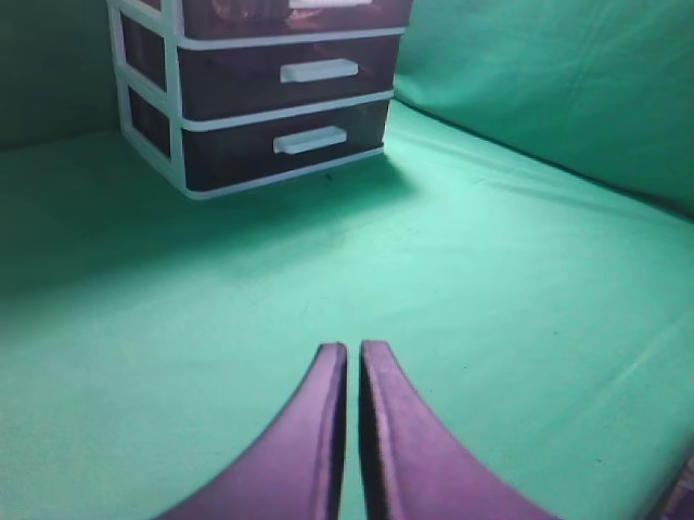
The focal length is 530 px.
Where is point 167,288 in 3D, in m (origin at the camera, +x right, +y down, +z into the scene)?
(-0.175, 0.045, 0.522)

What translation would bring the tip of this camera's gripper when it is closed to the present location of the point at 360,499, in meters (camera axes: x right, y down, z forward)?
(0.007, 0.139, 0.244)

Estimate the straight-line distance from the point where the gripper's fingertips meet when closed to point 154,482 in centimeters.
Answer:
30.2

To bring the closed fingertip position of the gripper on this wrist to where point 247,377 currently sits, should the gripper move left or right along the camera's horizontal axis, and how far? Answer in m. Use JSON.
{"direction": "left", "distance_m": 0.085}

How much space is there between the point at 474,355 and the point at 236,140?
38.0 cm

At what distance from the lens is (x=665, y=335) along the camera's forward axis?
55.0 centimetres

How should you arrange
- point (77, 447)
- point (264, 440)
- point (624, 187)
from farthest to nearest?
1. point (624, 187)
2. point (77, 447)
3. point (264, 440)

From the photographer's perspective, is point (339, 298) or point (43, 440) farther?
point (339, 298)

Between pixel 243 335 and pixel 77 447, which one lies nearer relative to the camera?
pixel 77 447

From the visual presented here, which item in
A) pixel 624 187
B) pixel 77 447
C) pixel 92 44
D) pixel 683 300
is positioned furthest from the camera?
pixel 624 187

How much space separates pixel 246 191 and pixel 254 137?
0.072 meters

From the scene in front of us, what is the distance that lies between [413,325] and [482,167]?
0.418m

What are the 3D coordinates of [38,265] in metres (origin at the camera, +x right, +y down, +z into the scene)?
(-0.300, 0.023, 0.524)

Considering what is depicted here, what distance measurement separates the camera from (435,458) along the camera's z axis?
0.074m

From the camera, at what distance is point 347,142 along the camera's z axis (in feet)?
2.572

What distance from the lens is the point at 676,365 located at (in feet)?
1.688

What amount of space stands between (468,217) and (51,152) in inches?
22.02

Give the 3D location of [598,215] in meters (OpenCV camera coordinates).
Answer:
(0.356, -0.039, 0.761)

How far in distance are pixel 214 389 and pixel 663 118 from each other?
70.1 centimetres

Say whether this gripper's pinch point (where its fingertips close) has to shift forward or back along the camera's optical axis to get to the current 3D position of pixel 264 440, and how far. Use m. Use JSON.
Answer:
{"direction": "back", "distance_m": 0.042}

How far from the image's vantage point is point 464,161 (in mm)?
859

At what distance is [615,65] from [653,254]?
28.1cm

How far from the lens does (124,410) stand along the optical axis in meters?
0.404

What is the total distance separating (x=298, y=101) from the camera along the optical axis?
27.14 inches

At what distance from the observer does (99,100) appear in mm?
756

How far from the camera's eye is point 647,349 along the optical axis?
52.9cm

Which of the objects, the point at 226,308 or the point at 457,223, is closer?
the point at 226,308
